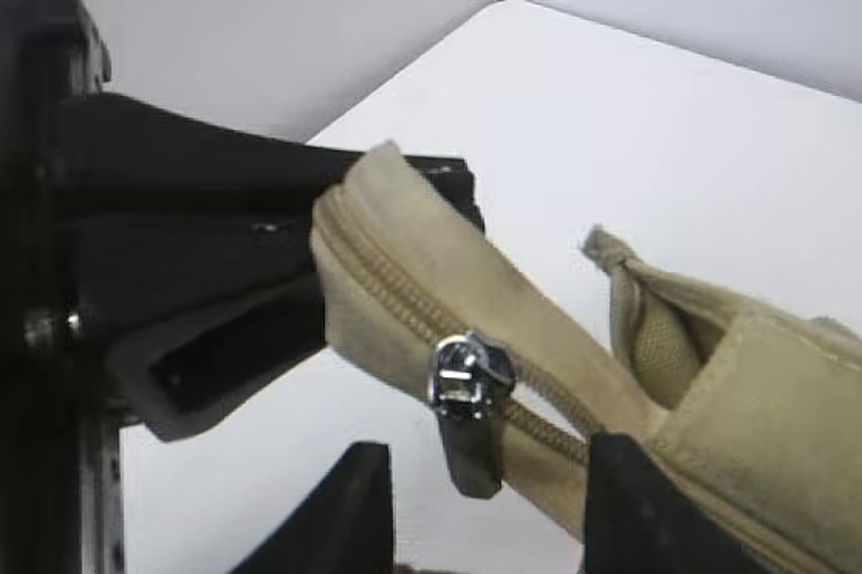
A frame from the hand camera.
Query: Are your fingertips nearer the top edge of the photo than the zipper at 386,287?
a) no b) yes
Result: a) no
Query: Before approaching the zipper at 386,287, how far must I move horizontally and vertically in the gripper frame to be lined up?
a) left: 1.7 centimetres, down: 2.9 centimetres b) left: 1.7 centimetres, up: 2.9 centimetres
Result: b) left: 1.7 centimetres, up: 2.9 centimetres
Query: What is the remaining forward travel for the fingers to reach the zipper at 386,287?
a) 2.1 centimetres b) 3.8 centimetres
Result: a) 2.1 centimetres
